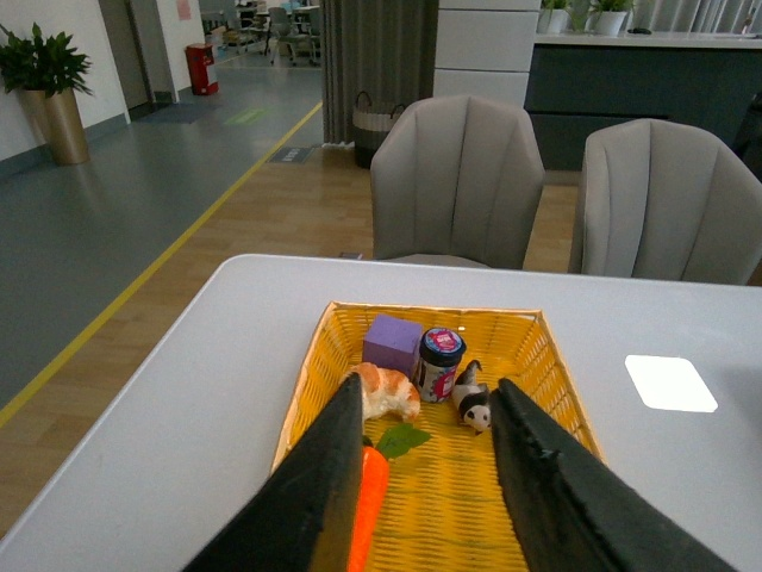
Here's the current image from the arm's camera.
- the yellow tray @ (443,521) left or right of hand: right
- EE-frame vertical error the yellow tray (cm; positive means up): -31.5
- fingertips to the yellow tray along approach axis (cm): 18.4
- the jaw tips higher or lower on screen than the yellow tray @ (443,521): higher
